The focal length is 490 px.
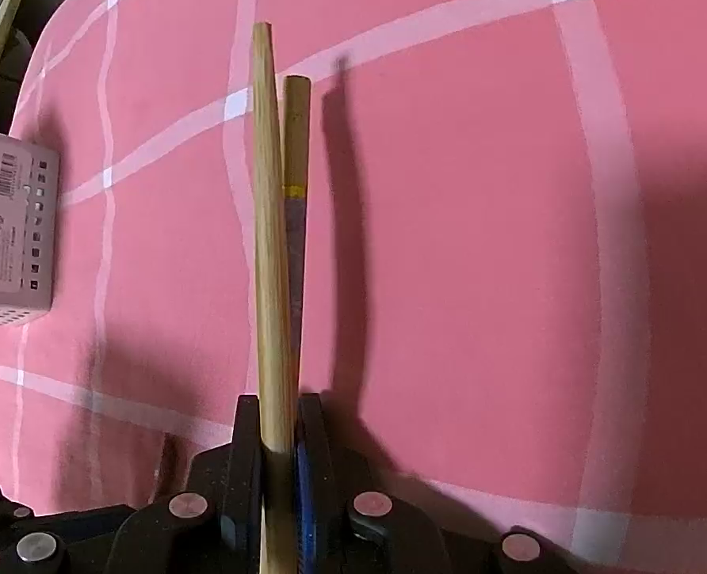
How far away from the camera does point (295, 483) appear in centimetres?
9.5

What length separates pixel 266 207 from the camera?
4.21 inches

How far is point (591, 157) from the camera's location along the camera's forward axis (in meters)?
0.080

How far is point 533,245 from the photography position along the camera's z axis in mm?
86

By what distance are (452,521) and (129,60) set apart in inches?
8.70

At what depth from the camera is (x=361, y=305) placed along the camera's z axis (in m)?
0.110

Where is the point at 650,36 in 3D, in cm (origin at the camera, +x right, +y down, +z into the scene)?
(6.0, -4.7, 7.3)

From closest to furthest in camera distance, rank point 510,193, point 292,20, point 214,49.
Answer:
point 510,193
point 292,20
point 214,49

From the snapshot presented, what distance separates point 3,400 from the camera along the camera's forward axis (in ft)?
0.841

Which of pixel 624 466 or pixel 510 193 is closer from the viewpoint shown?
pixel 624 466

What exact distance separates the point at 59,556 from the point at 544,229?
9.8 cm

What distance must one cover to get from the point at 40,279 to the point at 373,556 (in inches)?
9.46

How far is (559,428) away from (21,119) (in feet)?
1.250

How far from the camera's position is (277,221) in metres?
0.107

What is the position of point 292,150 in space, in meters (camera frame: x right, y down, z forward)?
(-0.014, -0.032, 0.113)

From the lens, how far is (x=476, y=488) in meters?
0.085

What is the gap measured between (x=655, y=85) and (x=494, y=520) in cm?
8.5

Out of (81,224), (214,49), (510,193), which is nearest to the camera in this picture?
(510,193)

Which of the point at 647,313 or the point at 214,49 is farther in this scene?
the point at 214,49

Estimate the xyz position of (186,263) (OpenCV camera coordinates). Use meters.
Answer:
(-0.056, -0.008, 0.158)

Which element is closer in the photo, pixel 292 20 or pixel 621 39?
pixel 621 39

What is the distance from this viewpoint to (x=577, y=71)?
0.082m

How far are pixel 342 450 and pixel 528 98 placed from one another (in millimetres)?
81
